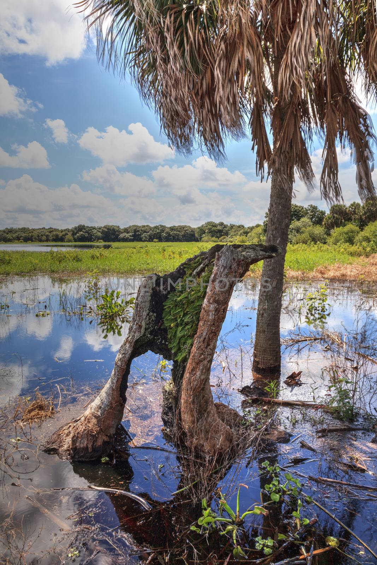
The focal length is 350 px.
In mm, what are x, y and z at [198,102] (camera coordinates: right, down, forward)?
(156, -2739, 5320)

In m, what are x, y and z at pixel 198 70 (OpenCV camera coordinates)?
(0.15, -3.21, 5.30)

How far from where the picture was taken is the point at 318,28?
167 inches

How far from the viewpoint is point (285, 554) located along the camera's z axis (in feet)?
8.43

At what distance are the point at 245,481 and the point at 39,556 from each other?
184cm

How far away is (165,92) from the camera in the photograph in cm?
550

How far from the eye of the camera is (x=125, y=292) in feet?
46.0

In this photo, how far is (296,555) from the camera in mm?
2570

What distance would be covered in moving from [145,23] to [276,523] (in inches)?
238

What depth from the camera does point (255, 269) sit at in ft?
65.5

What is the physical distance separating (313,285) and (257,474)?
1362 centimetres

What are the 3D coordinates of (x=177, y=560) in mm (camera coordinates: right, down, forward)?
(-77, 2010, 2531)

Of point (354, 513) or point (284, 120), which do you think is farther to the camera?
point (284, 120)

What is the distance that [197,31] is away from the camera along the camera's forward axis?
489 centimetres

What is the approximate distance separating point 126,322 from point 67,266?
38.9 ft

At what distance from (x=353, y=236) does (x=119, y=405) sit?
31312 millimetres

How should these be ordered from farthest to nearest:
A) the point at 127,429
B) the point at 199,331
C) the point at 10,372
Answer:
the point at 10,372 > the point at 127,429 > the point at 199,331

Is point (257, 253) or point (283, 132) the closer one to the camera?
point (257, 253)

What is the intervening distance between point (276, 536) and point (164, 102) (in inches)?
240

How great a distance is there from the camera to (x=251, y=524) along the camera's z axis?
2.85 m

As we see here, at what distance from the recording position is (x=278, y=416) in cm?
477

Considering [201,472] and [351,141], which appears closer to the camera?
[201,472]

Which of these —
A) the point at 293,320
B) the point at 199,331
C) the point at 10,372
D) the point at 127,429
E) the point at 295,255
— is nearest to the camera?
the point at 199,331
